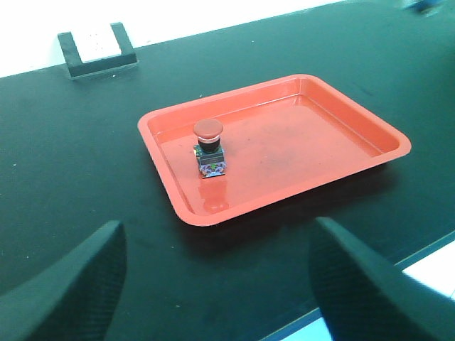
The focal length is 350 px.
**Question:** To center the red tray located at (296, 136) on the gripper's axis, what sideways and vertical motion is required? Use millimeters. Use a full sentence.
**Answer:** In gripper coordinates, pointing the fingers straight at the red tray located at (296, 136) calls for a shift of 127mm right and 103mm down.

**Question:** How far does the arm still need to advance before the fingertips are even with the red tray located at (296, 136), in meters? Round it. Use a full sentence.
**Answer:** The forward offset of the red tray located at (296, 136) from the gripper's fingertips along the gripper's pointing direction is 0.42m.

